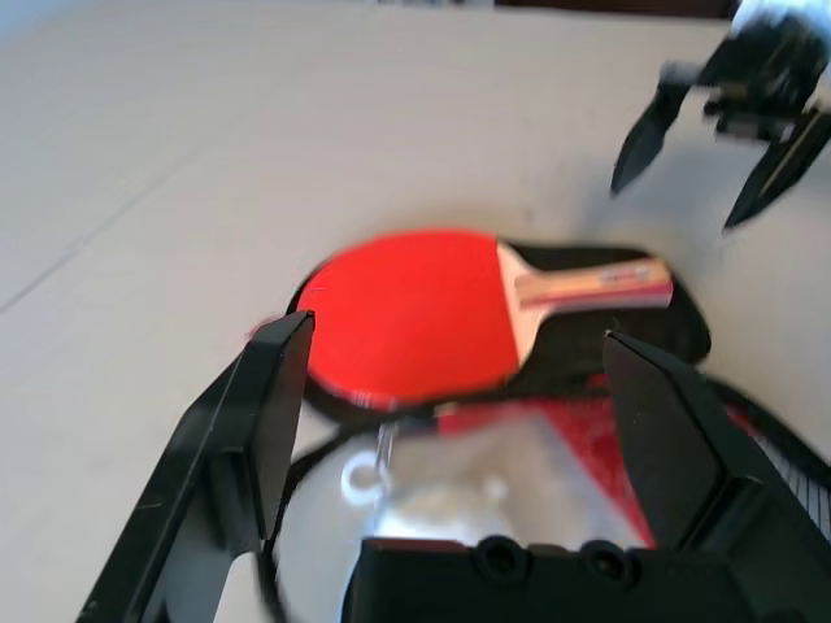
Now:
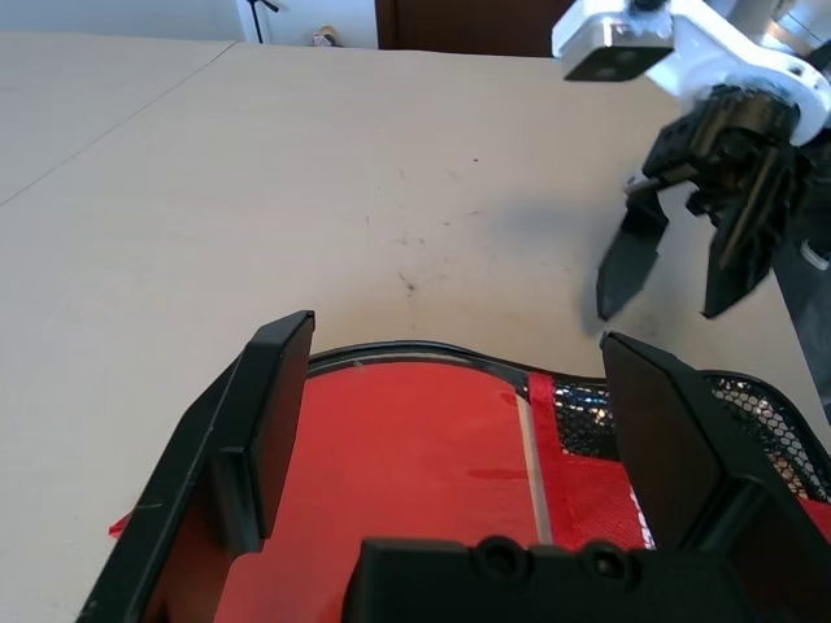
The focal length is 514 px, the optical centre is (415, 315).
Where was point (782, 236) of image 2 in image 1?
moved
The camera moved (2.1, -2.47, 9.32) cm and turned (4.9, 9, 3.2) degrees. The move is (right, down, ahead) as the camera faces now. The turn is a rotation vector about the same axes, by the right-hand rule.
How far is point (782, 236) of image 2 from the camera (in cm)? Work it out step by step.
In image 1: it moved, so can't triangulate
Estimated depth ~ 20.9 cm
